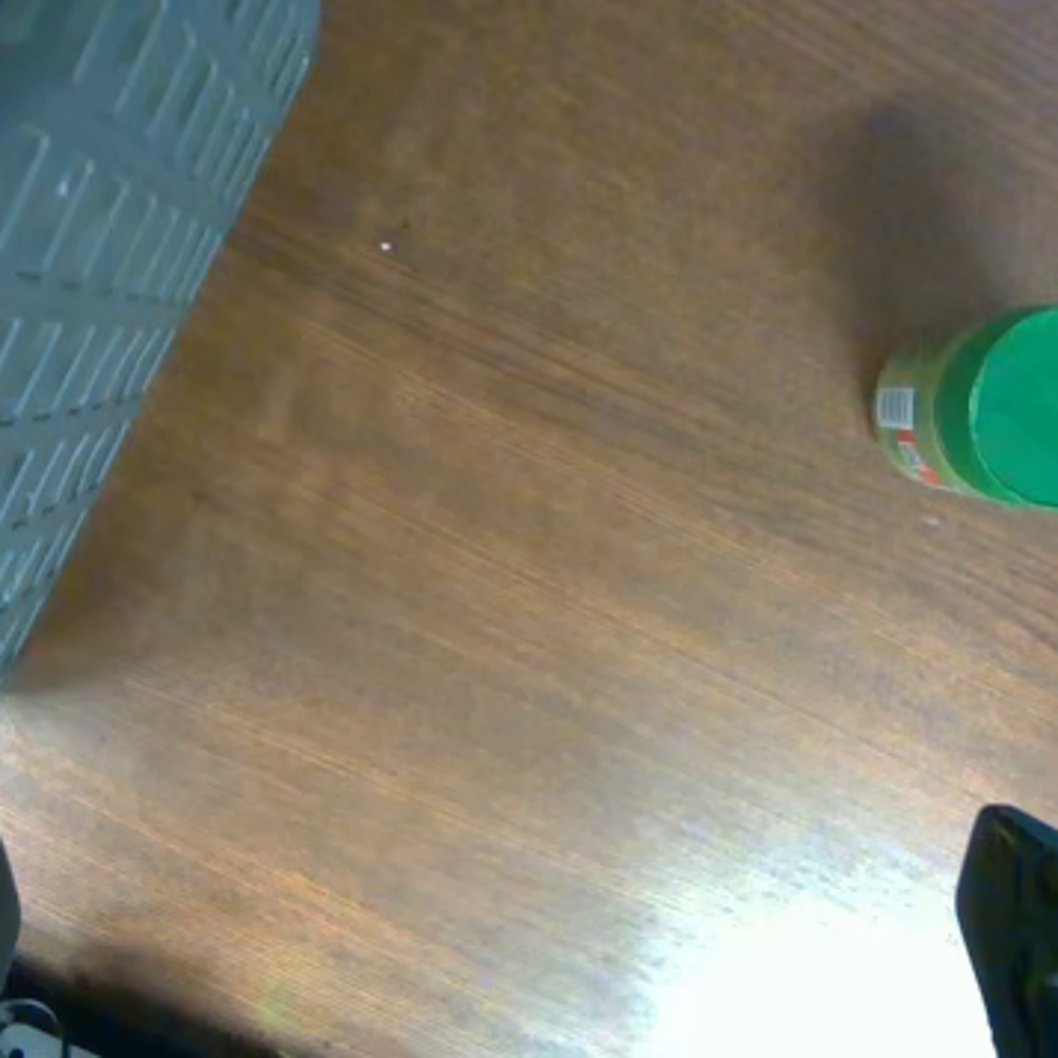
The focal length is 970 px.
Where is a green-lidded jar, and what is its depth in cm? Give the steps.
Position in the image: (1029, 407)
Opposite edges: (1025, 309), (1025, 505)
Span in pixels = 505 - 309 = 196 px
Real span ≈ 6.2 cm
Depth = focal length × real span / span in pixels = 970 × 6.2 / 196 = 30.7 cm
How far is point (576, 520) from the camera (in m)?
0.39
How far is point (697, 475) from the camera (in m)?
0.39
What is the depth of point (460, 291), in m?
0.39
